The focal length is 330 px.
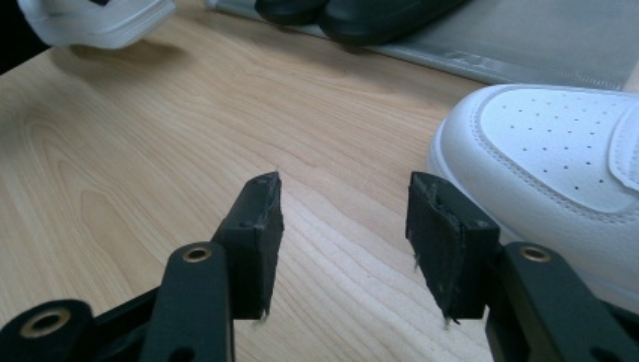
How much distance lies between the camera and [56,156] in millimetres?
304

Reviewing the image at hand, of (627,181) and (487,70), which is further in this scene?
(487,70)

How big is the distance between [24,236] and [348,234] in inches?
9.86

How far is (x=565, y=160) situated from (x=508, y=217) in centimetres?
3.3

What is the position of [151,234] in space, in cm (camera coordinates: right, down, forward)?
(-11.6, 3.8, 22.7)

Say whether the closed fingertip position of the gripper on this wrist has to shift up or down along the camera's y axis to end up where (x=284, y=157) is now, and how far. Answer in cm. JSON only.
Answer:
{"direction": "up", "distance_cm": 2.4}

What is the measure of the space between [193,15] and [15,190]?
28.7cm

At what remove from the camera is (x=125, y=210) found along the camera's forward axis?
0.806 ft

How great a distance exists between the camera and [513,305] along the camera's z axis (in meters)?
0.062

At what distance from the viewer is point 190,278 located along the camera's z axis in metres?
0.062

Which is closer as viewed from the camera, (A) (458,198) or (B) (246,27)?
(A) (458,198)

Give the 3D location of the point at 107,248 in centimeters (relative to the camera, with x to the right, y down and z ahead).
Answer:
(-14.8, 4.7, 22.8)

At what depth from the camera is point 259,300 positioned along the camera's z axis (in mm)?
75

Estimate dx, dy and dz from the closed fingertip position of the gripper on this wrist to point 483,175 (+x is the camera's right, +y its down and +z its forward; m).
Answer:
(0.068, -0.009, 0.040)

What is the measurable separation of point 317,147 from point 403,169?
0.066 metres

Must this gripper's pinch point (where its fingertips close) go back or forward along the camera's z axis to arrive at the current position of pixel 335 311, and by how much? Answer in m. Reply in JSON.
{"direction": "forward", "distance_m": 0.061}

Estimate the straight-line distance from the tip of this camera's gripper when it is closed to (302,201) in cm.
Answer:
11.0

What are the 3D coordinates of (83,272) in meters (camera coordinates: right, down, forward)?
(-0.159, 0.062, 0.220)

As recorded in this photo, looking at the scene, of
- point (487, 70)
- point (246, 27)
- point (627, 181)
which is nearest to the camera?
point (627, 181)

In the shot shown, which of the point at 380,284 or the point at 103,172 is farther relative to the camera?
the point at 103,172

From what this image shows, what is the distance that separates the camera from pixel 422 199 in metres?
0.090

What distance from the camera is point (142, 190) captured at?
0.838 feet

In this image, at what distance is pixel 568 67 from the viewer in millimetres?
241

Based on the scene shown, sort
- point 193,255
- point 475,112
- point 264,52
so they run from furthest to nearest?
point 264,52 → point 475,112 → point 193,255

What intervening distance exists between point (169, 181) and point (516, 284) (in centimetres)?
24.8

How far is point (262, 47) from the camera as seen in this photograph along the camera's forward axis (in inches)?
13.70

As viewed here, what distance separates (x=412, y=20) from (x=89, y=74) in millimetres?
371
